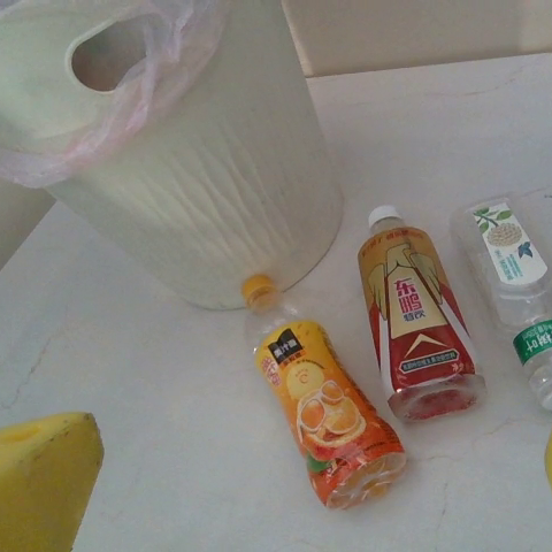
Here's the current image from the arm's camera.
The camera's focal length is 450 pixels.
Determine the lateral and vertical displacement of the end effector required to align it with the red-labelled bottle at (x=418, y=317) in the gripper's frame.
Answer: It's 67 millimetres to the right and 93 millimetres down.
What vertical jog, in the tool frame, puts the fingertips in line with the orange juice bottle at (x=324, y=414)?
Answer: The TCP, moving up or down in the tool frame to center on the orange juice bottle at (x=324, y=414), needs to go 143 millimetres down.
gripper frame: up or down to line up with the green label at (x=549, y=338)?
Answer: In the tool frame, pointing straight at the green label at (x=549, y=338) requires the gripper to move down.
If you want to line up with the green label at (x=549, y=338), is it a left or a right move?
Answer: From what I can see, right.
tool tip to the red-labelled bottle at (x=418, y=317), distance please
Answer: It's 226 millimetres.
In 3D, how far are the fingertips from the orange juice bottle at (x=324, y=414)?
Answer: 212 millimetres from the fingertips.
